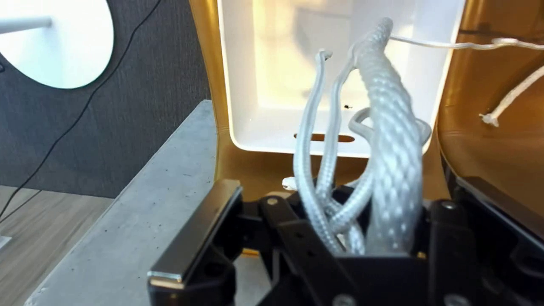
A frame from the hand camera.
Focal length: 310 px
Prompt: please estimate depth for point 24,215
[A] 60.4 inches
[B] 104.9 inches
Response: [A] 60.4 inches

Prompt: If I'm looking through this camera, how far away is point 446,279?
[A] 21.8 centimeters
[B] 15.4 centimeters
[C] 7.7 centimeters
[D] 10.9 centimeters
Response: [C] 7.7 centimeters

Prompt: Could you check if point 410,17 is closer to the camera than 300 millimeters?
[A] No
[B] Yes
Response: [A] No

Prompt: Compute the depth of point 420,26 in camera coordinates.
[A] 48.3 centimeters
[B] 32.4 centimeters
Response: [A] 48.3 centimeters

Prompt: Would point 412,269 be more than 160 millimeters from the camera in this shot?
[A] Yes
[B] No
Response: [B] No

